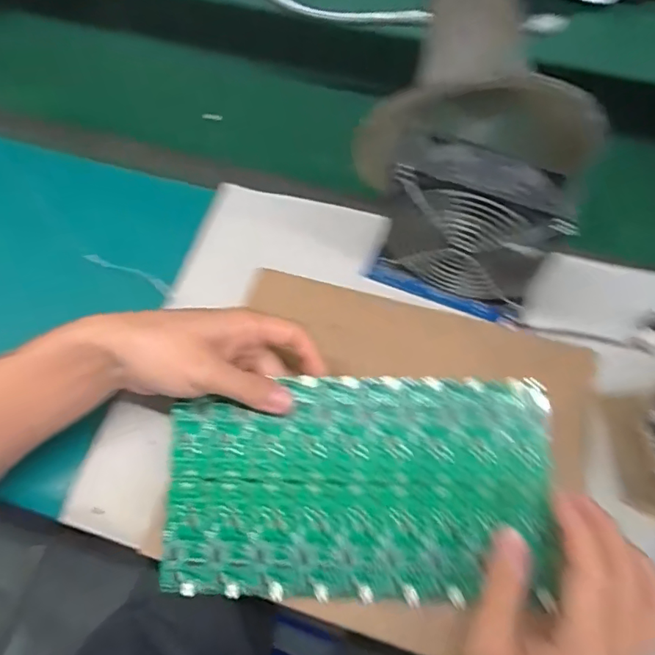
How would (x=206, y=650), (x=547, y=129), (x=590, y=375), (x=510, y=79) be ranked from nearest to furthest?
1. (x=510, y=79)
2. (x=547, y=129)
3. (x=590, y=375)
4. (x=206, y=650)

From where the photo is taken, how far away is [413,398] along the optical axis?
0.34 metres

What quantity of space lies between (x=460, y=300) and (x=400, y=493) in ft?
0.56

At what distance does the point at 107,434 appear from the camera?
383 mm

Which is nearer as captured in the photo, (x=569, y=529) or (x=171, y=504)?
(x=569, y=529)

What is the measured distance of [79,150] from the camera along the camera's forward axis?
507 mm

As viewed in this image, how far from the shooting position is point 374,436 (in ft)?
1.12

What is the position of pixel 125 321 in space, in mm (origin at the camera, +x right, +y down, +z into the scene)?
(-132, -4, 331)

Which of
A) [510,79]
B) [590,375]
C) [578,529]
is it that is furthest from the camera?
[590,375]

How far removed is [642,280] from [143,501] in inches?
16.95

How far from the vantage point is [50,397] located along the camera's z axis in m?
0.34

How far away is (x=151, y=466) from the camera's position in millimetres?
370

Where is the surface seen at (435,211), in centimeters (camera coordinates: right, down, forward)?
(7.6, -8.2, 35.5)

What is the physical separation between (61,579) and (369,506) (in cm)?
89.4

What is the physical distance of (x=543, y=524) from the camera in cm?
33.3

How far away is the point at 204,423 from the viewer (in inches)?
13.64

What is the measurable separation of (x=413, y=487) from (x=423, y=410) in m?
0.05

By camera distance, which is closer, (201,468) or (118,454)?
(201,468)

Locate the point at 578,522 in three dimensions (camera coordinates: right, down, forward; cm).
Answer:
(13.9, 10.8, 28.0)

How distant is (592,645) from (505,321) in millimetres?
233

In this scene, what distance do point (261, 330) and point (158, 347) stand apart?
0.219ft

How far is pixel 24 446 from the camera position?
14.09 inches

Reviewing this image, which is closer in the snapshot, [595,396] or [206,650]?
[595,396]
